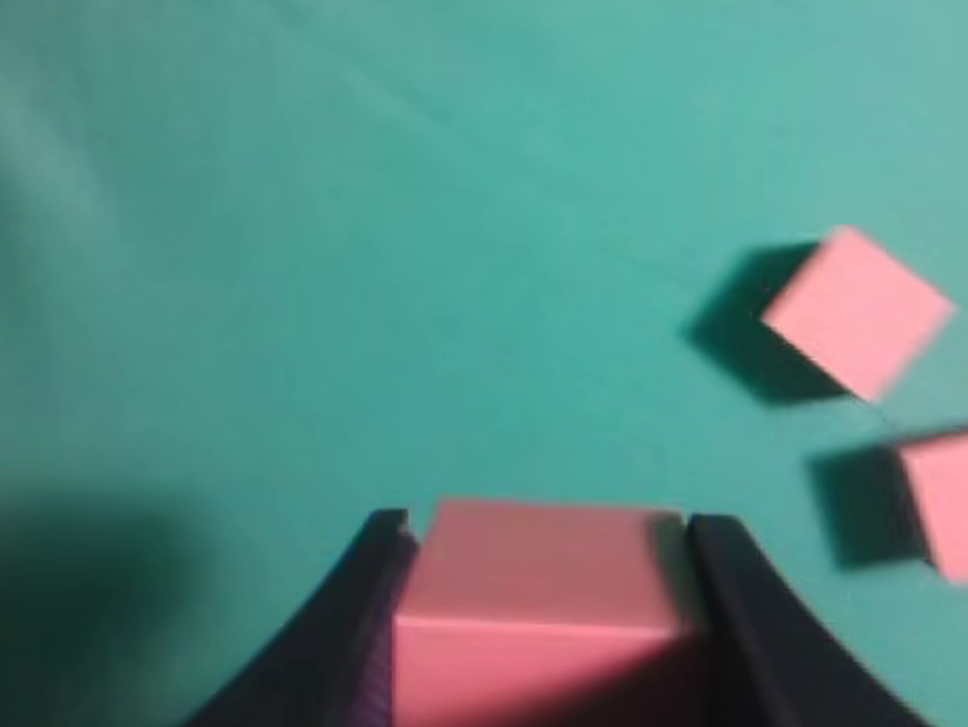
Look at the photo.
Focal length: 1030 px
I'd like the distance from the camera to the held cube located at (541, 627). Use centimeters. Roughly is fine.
9 centimeters
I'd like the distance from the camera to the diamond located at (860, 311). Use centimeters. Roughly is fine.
24 centimeters
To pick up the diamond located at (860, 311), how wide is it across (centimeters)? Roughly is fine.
3 centimeters
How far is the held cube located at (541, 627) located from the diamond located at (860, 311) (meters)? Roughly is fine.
0.16 meters
